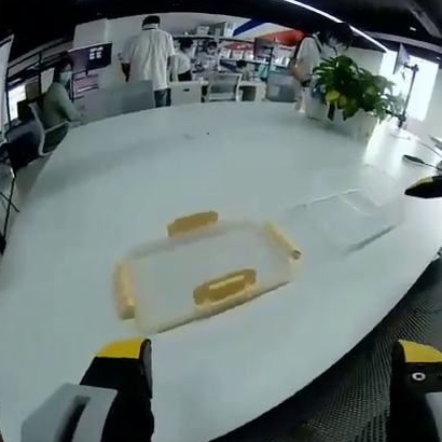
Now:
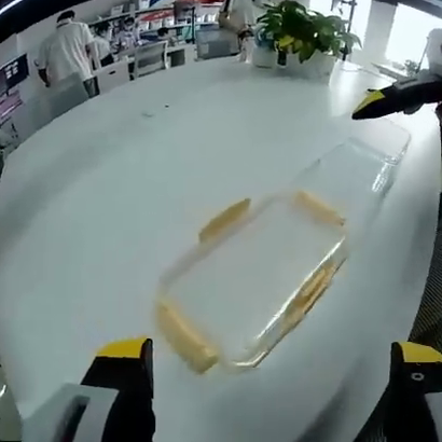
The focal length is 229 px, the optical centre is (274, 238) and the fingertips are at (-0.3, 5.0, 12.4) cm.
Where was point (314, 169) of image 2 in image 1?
[297, 210]
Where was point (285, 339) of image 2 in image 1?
[194, 322]
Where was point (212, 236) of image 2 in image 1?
[178, 233]
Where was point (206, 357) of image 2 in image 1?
[127, 305]
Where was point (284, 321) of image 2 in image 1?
[198, 308]
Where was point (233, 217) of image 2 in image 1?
[199, 223]
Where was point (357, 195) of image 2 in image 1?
[326, 239]
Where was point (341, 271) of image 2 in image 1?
[275, 291]
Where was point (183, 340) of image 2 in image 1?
[120, 290]
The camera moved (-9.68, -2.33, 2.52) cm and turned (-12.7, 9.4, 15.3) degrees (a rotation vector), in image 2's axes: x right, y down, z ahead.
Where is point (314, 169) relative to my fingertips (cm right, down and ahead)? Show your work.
Match in image 1: (297, 210)
Lens distortion: small
Without the rotation = (297, 210) rotated by (12.7, -9.4, -15.3) degrees = (244, 156)
Shift in x = 244 − 314 = -70 px
Pixels from centre = 244 − 274 = -30 px
Depth = (focal length × move right − pixels from centre × move ahead) / shift = (229 × (-9.68) − (-30) × 2.52) / (-70) = (-2216.72 − (-75.6)) / (-70) = -2141.12 / (-70) = 30.6 cm
Right of the camera ≈ 5.6 cm
Down from the camera ≈ -9.6 cm
From the fingertips = (right, down, depth) − fingertips = (5.6, -9.6, 30.6) − (-0.3, 5.0, 12.4) = (5.9, -14.6, 18.2) cm
Would the fingertips close on that exact spot? no
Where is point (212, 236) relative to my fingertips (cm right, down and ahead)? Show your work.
Match in image 1: (178, 233)
Lens distortion: too large to triangulate
Depth ≈ 20.1 cm
Right of the camera = (x − centre x) × depth / focal length = (212 − 274) × 20.1 / 229 = -5.4 cm
Down from the camera = (y − centre y) × depth / focal length = (236 − 238) × 20.1 / 229 = -0.2 cm
From the fingertips = (right, down, depth) − fingertips = (-5.4, -0.2, 20.1) − (-0.3, 5.0, 12.4) = (-5.1, -5.2, 7.7) cm
Would the fingertips close on that exact spot? no
